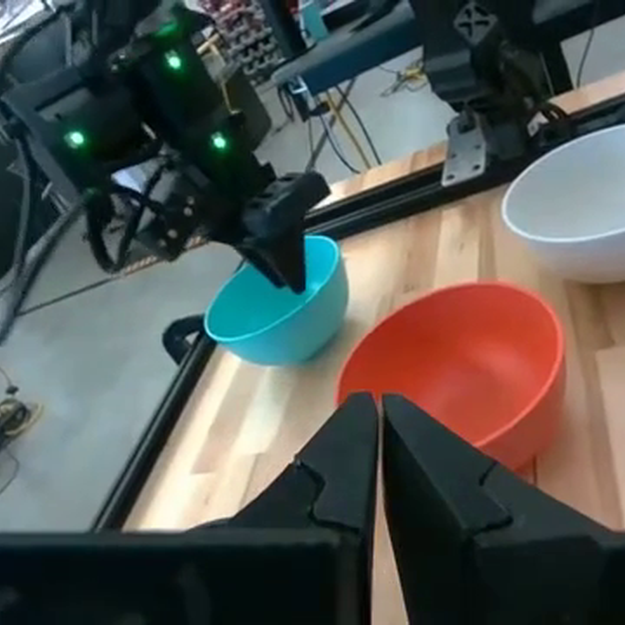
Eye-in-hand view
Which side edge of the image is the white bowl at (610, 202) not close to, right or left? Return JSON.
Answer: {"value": "left"}
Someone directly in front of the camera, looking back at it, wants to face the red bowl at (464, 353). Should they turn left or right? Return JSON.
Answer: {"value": "left"}
